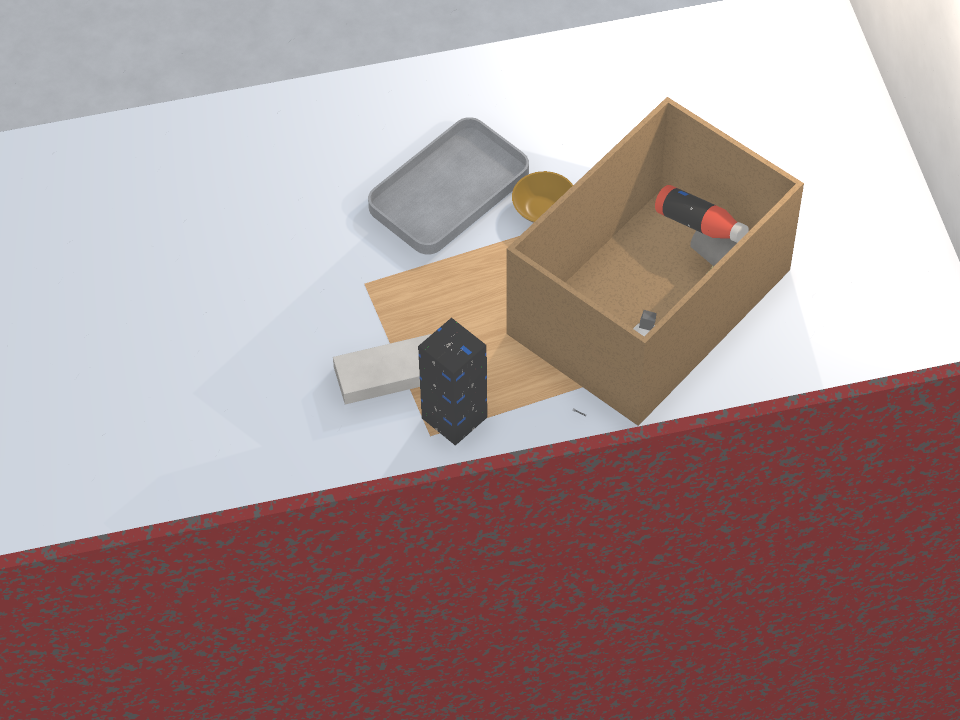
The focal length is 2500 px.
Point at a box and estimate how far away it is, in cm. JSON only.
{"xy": [453, 381], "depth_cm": 358.5}
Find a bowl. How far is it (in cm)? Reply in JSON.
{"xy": [538, 193], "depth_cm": 399.0}
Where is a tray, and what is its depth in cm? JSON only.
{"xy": [448, 185], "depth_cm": 400.3}
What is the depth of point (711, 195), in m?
3.903
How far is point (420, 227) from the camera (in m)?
3.956
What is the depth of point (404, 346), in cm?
379.5
